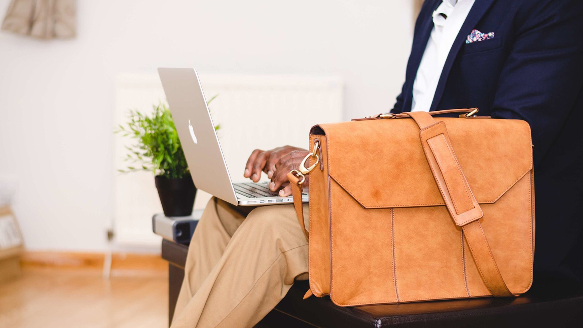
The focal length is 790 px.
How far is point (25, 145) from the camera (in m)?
2.78
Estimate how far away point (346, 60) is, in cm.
274.6
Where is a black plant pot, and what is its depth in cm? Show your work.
Location: (176, 195)
Edge pixels: (159, 175), (189, 215)
Apparent span = √((189 − 159)² + (215 − 175)²) = 50 px
True span ≈ 12.5 cm
Depth = focal length × true span ÷ apparent span = 790 × 12.5 ÷ 50 = 197.5 cm
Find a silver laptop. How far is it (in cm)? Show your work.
Location: (208, 143)
Edge pixels: (159, 68), (248, 204)
Apparent span = √((248 − 159)² + (204 − 68)²) = 163 px
True span ≈ 31.2 cm
Depth = focal length × true span ÷ apparent span = 790 × 31.2 ÷ 163 = 151.2 cm
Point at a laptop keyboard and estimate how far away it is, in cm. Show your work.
Location: (254, 190)
Edge pixels: (233, 185), (278, 194)
Apparent span = √((278 − 233)² + (194 − 185)²) = 46 px
True span ≈ 9.0 cm
Depth = focal length × true span ÷ apparent span = 790 × 9.0 ÷ 46 = 154.6 cm
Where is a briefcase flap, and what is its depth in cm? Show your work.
Location: (407, 168)
Edge pixels: (329, 161), (531, 156)
Apparent span = √((531 − 329)² + (161 − 156)²) = 202 px
True span ≈ 32.4 cm
Depth = focal length × true span ÷ apparent span = 790 × 32.4 ÷ 202 = 126.7 cm
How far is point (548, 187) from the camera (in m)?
1.43
